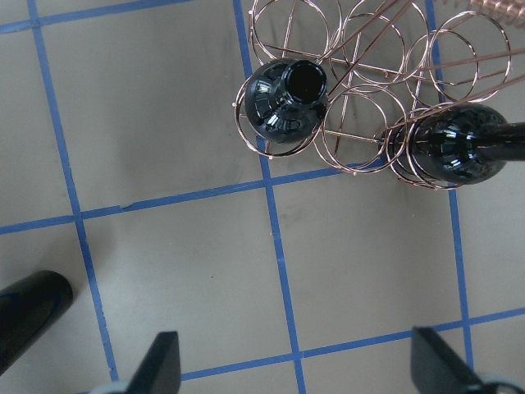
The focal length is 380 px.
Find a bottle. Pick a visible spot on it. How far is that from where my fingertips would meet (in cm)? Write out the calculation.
Where the fingertips would meet: at (292, 334), depth ≈ 16.0 cm
Bottle: at (285, 98), depth ≈ 23.4 cm
Forward = object depth - fingertip depth = 23.4 - 16.0 = 7.4 cm
Right of the fingertips ≈ 0.1 cm
Down from the fingertips ≈ -11.8 cm
Straight-line distance = √(forward² + right² + down²) = √(7.4² + 0.1² + (-11.8)²) = 13.9 cm
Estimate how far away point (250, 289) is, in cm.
50.3
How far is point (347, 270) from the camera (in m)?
0.51
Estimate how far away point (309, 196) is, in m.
0.49
